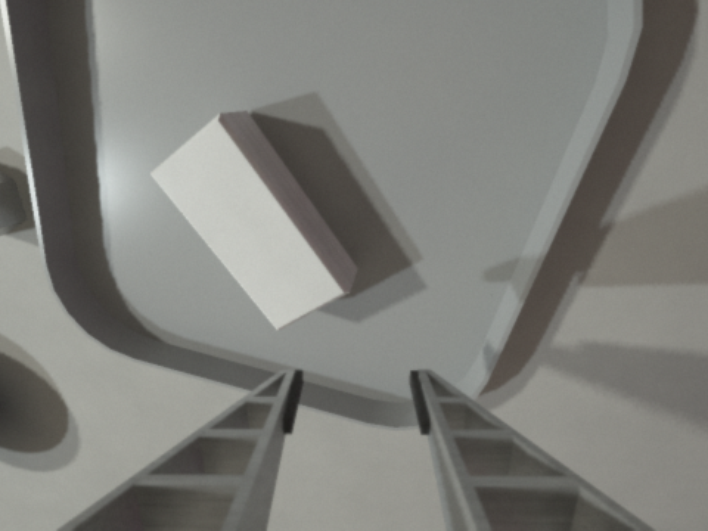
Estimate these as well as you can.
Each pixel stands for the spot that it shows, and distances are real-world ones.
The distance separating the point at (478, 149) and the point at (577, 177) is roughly 33 mm.
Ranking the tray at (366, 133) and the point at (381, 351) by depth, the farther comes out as the point at (381, 351).
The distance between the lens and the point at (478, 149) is 136 mm.
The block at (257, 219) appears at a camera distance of 133 mm.
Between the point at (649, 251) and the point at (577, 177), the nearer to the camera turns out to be the point at (577, 177).
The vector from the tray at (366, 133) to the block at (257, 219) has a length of 50 mm.
